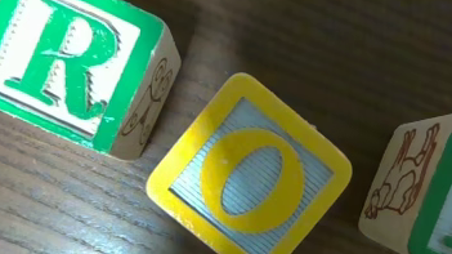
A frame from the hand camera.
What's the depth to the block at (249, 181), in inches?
Approx. 3.1 in
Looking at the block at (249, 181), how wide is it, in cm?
Approx. 3.0 cm
